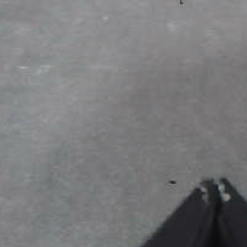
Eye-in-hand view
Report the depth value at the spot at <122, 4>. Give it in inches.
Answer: 19.8 in, roughly.
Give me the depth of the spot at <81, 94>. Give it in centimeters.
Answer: The camera is 38.9 cm from the spot at <81, 94>.
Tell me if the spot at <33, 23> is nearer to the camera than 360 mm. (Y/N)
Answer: N
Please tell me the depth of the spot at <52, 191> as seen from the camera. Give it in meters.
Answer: Roughly 0.315 m.
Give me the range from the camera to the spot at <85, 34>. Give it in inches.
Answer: It's about 18.1 in away.
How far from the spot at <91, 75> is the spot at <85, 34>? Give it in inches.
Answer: Approximately 2.6 in.
